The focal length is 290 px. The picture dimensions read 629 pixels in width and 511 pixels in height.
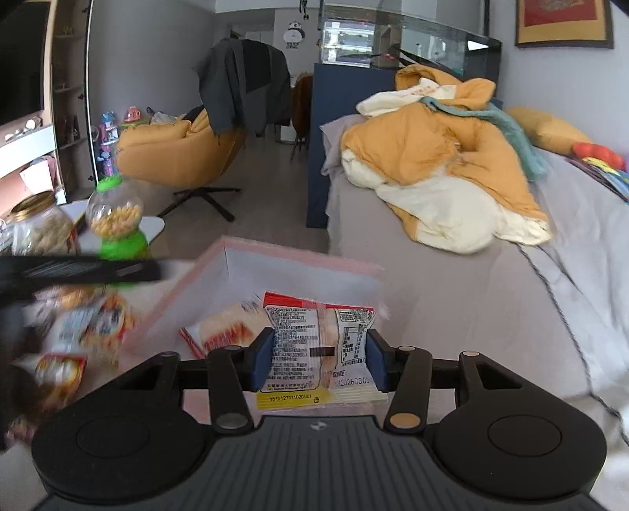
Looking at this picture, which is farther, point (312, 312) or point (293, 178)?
point (293, 178)

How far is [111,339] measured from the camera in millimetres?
240

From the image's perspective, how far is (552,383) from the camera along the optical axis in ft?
1.105

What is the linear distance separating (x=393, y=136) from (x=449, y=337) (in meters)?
0.609

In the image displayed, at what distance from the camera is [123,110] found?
7.291ft

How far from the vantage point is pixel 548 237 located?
0.638 metres

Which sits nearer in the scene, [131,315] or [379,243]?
[131,315]

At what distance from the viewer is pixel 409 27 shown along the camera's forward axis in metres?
1.096

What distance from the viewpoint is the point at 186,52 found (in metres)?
2.963

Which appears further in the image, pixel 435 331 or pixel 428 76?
pixel 428 76

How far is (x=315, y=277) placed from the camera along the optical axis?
328mm

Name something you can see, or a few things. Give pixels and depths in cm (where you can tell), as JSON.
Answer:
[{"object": "counter", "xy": [165, 291]}, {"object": "green-based candy dispenser", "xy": [116, 219], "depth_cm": 30.4}, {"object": "snack packet", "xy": [320, 346], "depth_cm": 12.5}, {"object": "open pink box", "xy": [298, 259], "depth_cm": 32.6}, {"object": "grey-sheeted bed", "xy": [451, 298], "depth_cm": 49.0}, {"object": "gold-lidded jar", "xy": [37, 228]}]

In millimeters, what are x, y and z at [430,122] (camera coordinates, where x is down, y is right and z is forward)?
(-433, 342, 768)

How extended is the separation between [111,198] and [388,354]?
1.206 feet

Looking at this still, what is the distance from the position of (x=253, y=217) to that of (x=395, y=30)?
4.413ft

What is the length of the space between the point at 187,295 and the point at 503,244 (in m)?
0.711

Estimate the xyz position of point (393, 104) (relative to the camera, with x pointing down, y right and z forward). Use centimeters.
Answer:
(-57.7, 27.1, 91.6)

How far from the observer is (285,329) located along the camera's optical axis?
0.124 meters
